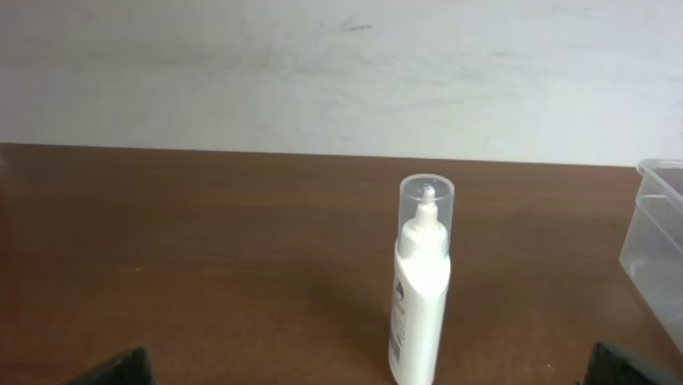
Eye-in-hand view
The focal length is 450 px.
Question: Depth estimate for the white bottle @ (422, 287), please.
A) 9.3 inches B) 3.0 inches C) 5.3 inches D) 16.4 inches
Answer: A) 9.3 inches

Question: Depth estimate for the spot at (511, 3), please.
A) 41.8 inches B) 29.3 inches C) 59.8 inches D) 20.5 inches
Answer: D) 20.5 inches

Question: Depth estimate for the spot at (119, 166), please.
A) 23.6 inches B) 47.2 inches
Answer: A) 23.6 inches

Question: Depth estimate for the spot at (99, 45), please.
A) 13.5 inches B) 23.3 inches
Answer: B) 23.3 inches

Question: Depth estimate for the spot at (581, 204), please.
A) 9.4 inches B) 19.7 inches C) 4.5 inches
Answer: B) 19.7 inches

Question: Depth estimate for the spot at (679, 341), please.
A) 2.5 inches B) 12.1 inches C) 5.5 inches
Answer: B) 12.1 inches

